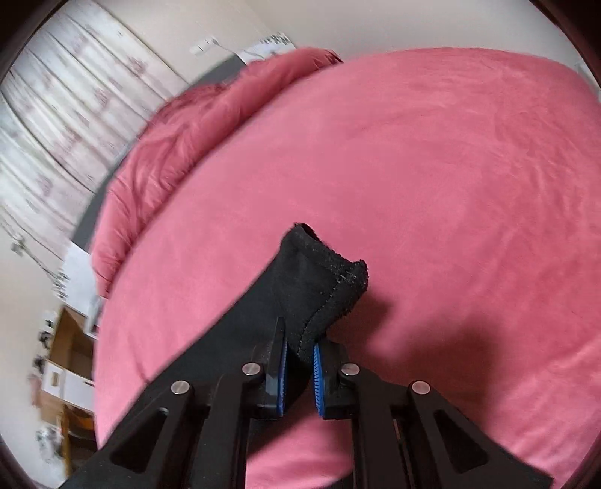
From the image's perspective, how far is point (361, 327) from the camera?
0.18m

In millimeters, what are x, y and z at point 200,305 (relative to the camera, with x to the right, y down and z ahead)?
(-143, 61, 315)

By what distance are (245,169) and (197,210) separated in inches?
6.30

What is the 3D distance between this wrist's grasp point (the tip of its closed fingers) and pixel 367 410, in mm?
75

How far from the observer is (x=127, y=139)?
1.15m

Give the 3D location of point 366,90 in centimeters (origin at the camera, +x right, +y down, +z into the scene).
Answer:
(16.1, -40.2, 41.3)

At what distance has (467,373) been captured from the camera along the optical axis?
0.376 feet

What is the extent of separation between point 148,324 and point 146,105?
64.91 inches

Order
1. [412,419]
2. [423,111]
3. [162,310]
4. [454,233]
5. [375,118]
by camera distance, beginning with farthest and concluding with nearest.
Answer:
[162,310]
[375,118]
[423,111]
[454,233]
[412,419]

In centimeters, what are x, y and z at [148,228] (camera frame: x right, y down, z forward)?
(-62.4, -14.5, 82.2)

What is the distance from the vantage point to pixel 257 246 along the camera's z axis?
0.31 m

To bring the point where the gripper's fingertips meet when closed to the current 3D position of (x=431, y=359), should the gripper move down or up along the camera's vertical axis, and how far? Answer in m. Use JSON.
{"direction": "down", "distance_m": 0.031}

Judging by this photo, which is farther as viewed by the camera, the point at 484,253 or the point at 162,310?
the point at 162,310

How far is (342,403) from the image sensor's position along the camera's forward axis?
6.6 centimetres

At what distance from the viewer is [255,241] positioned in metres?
0.32

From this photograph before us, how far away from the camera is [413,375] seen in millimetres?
137

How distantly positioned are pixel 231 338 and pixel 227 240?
0.679ft

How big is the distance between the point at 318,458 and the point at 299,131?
547mm

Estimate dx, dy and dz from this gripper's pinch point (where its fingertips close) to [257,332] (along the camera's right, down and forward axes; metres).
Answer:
(-0.033, 0.019, 0.049)

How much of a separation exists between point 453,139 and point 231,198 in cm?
40.5

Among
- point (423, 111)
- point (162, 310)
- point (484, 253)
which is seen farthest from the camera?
point (162, 310)

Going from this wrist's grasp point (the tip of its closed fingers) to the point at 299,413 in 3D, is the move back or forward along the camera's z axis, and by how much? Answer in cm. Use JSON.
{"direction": "forward", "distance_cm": 3.4}

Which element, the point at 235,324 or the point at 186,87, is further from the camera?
the point at 186,87

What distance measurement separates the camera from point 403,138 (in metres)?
0.26

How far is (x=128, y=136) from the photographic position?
3.759 feet

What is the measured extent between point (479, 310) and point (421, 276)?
0.06m

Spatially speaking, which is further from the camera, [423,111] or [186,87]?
[186,87]
